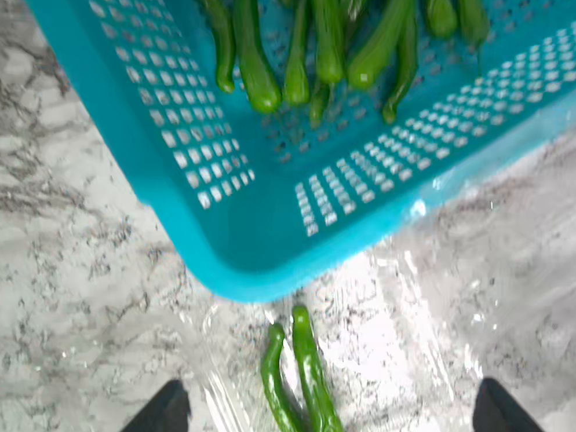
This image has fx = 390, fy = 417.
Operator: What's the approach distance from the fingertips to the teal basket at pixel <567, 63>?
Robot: 5.8 in
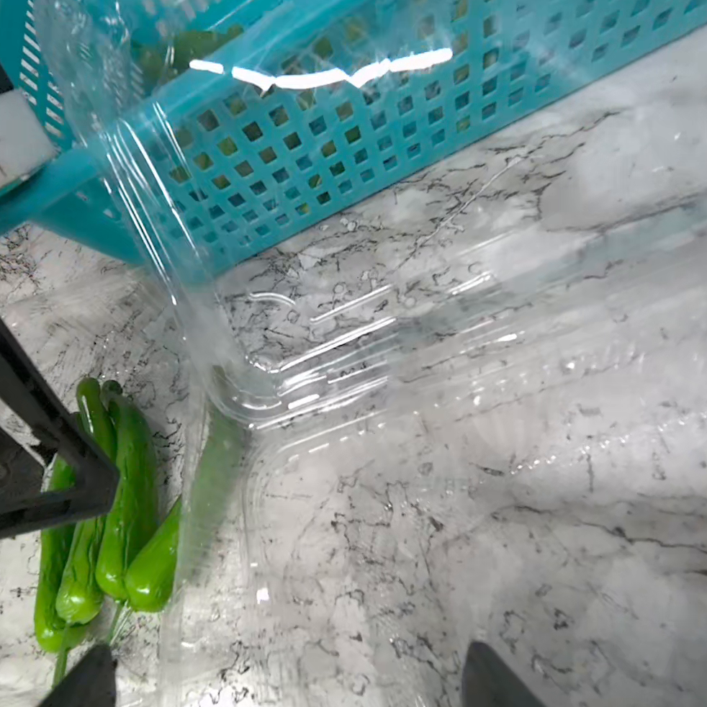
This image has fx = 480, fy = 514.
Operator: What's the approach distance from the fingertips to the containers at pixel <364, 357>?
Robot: 5.5 in
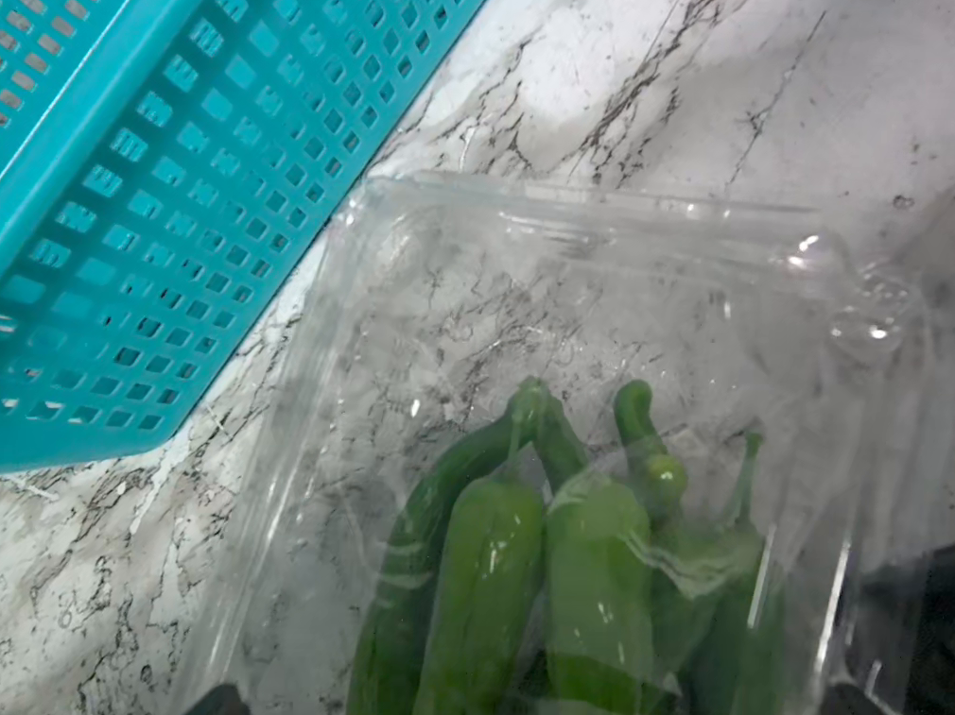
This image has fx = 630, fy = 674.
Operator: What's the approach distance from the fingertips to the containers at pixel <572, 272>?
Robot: 4.7 in
